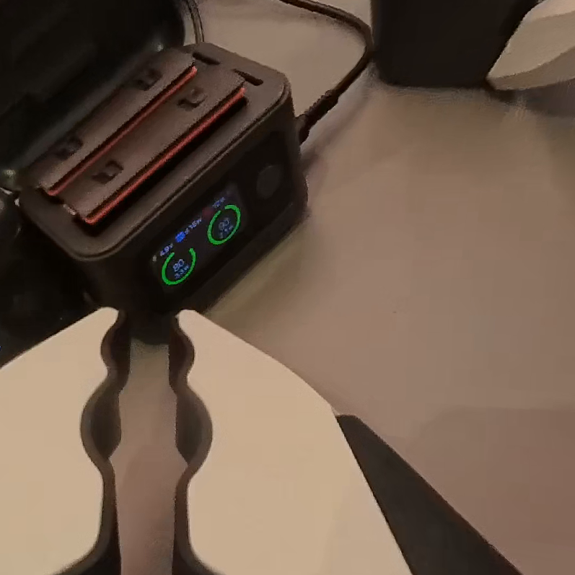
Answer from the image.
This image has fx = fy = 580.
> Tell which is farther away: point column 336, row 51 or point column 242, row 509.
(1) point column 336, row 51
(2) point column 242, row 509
1
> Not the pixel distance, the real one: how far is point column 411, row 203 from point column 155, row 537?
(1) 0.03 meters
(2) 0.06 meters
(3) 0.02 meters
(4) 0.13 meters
4
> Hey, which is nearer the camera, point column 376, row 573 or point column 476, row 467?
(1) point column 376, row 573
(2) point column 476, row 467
1
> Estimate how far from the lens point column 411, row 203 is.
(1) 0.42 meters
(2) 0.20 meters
2
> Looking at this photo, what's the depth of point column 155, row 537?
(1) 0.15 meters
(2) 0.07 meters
1
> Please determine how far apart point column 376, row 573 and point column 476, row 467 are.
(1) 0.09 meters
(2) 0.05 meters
1
